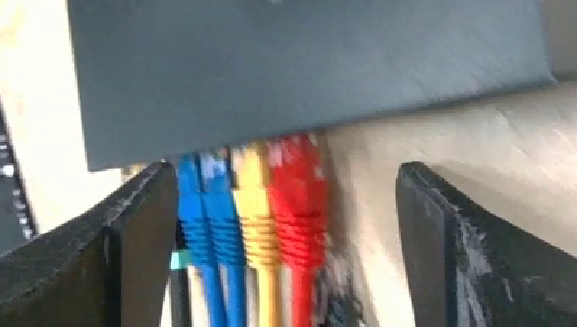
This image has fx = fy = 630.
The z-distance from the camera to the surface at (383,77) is 5.0in.
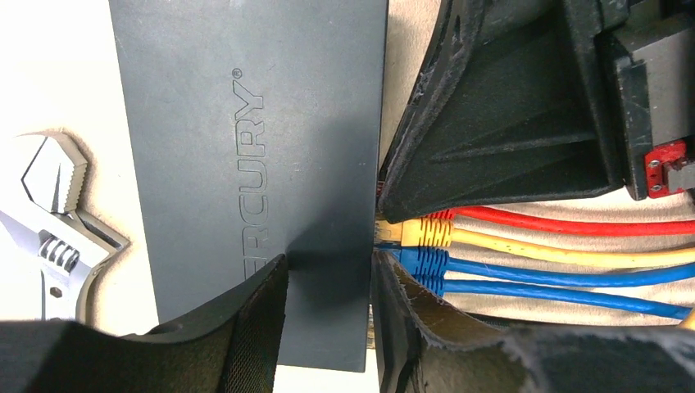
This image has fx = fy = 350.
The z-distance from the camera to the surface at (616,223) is 6.0in.
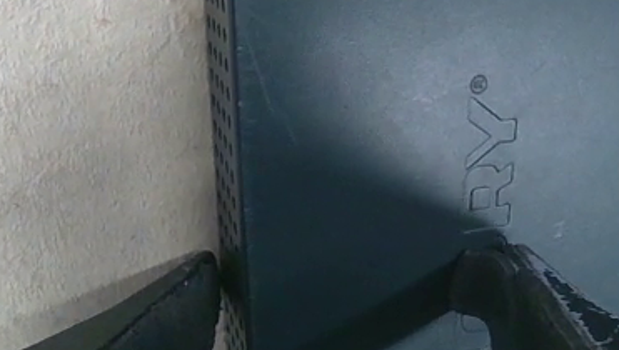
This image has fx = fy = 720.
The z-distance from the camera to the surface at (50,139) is 5.3in.
